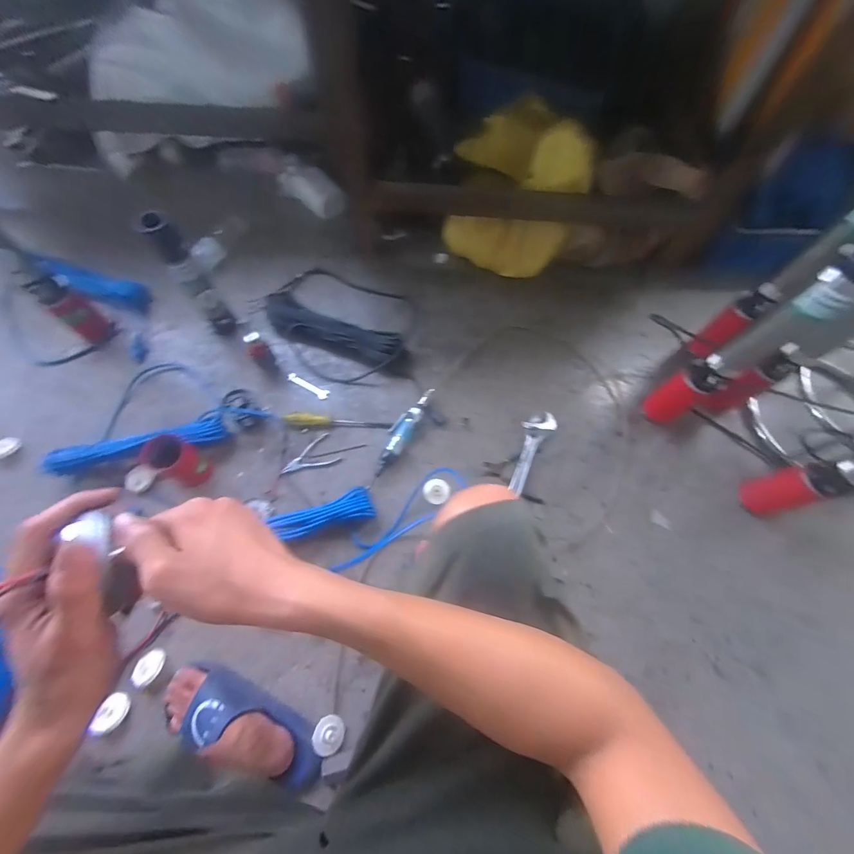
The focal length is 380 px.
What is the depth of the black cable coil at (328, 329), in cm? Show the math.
Edges: (264, 299), (404, 299)
True span across the view ≈ 37.0 cm
Span in the image = 404 - 264 = 140 px
Depth = focal length · true span / span in the image = 380 · 37.0 / 140 = 100.4 cm
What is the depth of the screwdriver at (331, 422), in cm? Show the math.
Edges: (285, 423), (390, 423)
True span across the view ≈ 25.3 cm
Span in the image = 390 - 285 = 105 px
Depth = focal length · true span / span in the image = 380 · 25.3 / 105 = 91.6 cm
